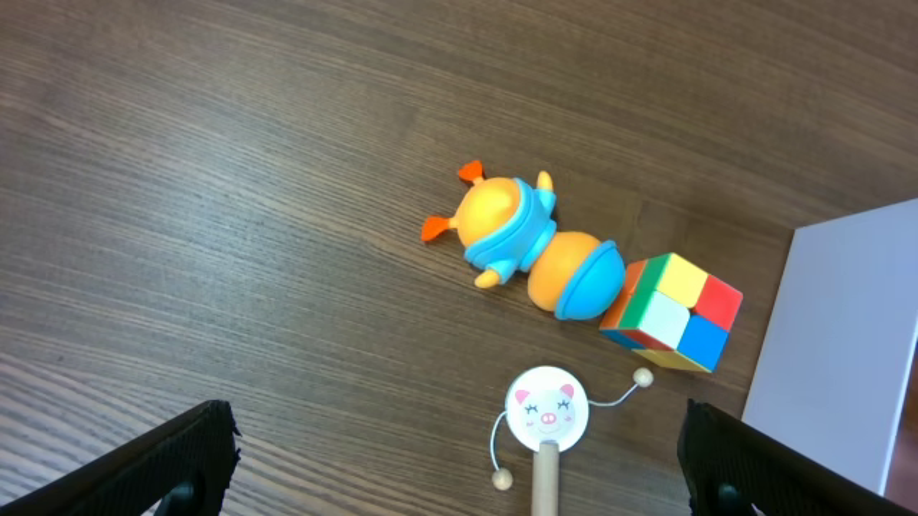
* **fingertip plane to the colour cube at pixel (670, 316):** 14.3 centimeters.
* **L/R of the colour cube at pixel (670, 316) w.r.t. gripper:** Right.
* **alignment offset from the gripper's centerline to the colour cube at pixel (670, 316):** Right: 11.5 centimeters, down: 6.7 centimeters.
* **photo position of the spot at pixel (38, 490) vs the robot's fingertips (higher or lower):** Lower.
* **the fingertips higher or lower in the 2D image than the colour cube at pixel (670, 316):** Lower.
